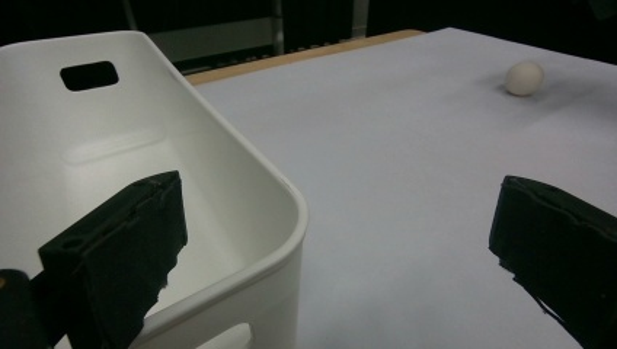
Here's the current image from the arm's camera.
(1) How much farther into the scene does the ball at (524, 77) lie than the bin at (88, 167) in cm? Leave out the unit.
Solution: 10.6
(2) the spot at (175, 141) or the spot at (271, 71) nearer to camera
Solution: spot at (175, 141)
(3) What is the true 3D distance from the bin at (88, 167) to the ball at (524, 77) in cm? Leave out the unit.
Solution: 47.1
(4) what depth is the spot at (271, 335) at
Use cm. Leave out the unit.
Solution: 10.0
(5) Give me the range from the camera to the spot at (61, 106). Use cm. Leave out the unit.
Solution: 26.0
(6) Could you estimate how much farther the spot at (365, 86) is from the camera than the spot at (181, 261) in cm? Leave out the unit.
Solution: 21.7
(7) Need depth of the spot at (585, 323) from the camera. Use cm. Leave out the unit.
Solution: 6.5
